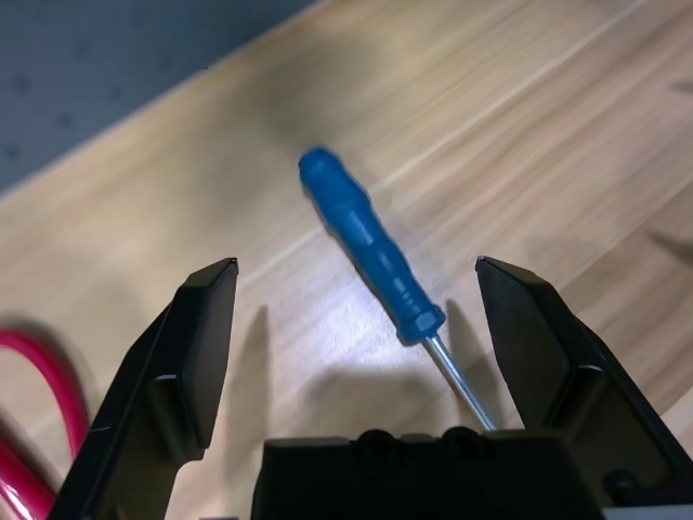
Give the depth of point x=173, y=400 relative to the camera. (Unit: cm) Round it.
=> approx. 8 centimetres
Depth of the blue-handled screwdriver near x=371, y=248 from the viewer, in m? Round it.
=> approx. 0.17 metres
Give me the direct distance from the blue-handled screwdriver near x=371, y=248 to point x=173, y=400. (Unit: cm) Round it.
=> approx. 10 centimetres
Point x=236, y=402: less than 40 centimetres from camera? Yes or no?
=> yes
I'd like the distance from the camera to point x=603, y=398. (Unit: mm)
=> approx. 79 millimetres
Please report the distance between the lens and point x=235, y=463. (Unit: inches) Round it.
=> approx. 6 inches
